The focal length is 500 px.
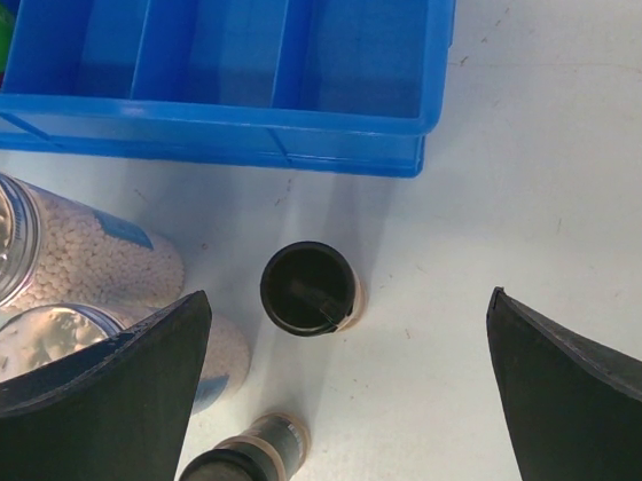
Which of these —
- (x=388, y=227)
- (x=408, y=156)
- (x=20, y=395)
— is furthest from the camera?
(x=388, y=227)

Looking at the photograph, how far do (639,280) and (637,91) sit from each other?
12.3 centimetres

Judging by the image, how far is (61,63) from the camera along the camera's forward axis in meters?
0.347

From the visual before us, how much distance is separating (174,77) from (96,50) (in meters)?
0.076

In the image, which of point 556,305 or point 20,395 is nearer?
point 20,395

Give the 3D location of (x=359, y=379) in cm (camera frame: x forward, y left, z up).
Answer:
(30.2, -2.4, -8.6)

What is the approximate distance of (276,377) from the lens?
310mm

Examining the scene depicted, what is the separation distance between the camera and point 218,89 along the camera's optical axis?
13.68 inches

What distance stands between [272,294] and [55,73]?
244mm

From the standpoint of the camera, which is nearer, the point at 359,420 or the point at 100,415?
the point at 100,415

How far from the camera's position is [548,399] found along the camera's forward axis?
3.95 inches

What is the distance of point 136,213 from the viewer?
344 mm

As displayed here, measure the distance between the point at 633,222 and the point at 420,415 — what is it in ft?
0.581

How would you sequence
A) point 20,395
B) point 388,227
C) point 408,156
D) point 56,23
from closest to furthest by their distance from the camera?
point 20,395
point 408,156
point 388,227
point 56,23

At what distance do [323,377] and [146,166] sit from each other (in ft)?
0.617

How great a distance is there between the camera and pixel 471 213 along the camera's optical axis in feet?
1.015

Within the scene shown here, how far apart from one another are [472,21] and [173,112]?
21.1cm

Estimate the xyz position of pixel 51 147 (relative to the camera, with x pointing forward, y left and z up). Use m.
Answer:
(0.352, 0.185, 0.064)

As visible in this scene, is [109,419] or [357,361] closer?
[109,419]

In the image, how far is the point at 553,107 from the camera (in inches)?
12.33

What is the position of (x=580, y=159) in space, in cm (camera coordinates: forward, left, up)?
(30.5, -16.5, 5.1)

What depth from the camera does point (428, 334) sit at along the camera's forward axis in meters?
0.300

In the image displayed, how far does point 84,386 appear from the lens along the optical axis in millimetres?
83
